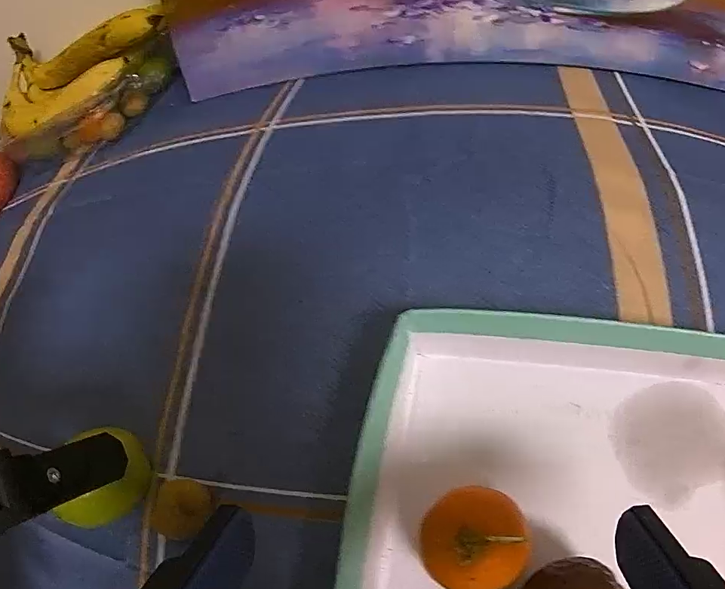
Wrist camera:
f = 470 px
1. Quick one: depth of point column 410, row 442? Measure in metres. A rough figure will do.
0.16 metres or so.
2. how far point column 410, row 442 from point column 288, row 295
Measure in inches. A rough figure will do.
That's roughly 4 inches.
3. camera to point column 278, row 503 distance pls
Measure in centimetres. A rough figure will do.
That's 16 centimetres.
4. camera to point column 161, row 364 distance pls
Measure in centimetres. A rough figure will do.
Its depth is about 21 centimetres.
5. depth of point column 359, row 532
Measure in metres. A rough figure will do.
About 0.13 metres from the camera.
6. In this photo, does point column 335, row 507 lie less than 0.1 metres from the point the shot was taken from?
No.
